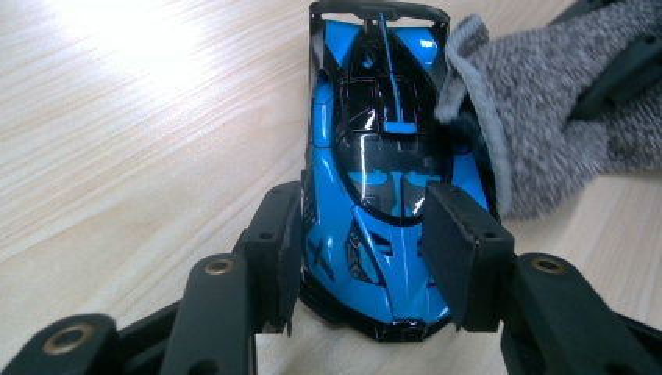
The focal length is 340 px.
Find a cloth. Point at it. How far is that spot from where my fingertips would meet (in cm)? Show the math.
Where the fingertips would meet: pixel (360, 210), depth ≈ 11.4 cm
Cloth: pixel (522, 74), depth ≈ 11.9 cm
Forward = object depth - fingertip depth = 11.9 - 11.4 = 0.5 cm
Right of the fingertips ≈ 5.8 cm
Down from the fingertips ≈ -4.8 cm
Straight-line distance = √(forward² + right² + down²) = √(0.5² + 5.8² + (-4.8)²) = 7.5 cm
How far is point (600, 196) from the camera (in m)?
0.151
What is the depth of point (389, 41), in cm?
14.3
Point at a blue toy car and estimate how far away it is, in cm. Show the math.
Pixel: (383, 149)
Edges: (306, 169), (478, 172)
Span in the image = √((478 - 306)² + (172 - 169)²) = 172 px
Real span ≈ 5.5 cm
Depth = focal length · real span / span in the image = 340 · 5.5 / 172 = 10.9 cm
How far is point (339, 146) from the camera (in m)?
0.112
